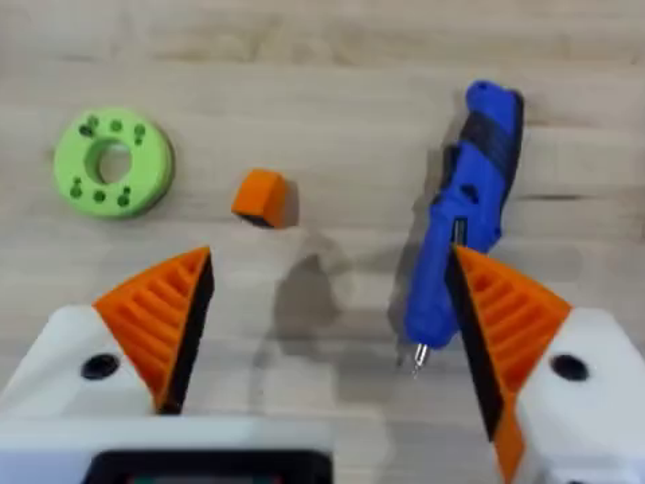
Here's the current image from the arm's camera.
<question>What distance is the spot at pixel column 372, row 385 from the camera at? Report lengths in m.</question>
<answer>About 0.381 meters</answer>
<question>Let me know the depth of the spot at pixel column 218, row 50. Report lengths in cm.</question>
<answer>About 40.8 centimeters</answer>
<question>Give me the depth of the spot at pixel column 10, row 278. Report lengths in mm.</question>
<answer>About 398 millimeters</answer>
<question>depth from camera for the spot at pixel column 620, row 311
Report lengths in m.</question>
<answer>About 0.378 meters</answer>
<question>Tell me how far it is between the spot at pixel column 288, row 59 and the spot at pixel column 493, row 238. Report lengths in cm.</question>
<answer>About 21.8 centimeters</answer>
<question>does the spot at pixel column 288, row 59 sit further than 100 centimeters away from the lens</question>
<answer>No</answer>
